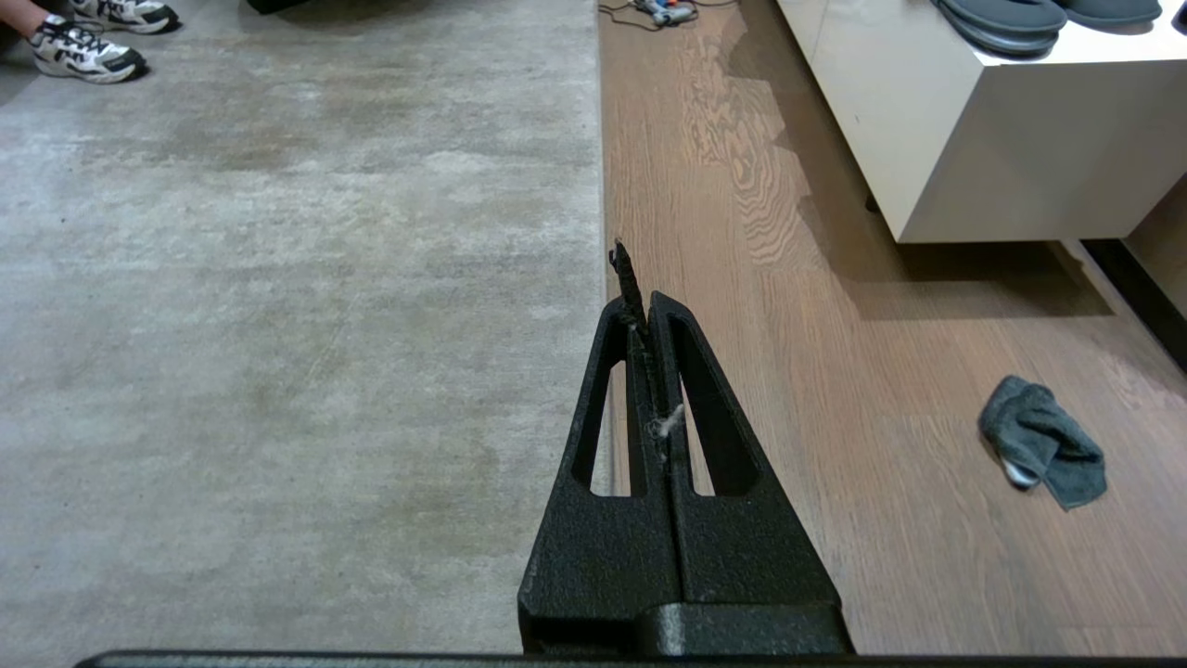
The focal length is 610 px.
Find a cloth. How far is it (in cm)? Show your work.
Pixel: (1042, 444)
Edge pixels: (1007, 476), (1074, 418)
Apparent span = √((1074 - 1007)² + (476 - 418)²) = 89 px
True span ≈ 12.0 cm
Depth = focal length · true span / apparent span = 610 · 12.0 / 89 = 82.2 cm
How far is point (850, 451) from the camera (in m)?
0.858
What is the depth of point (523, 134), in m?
1.359
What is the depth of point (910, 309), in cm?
102.6
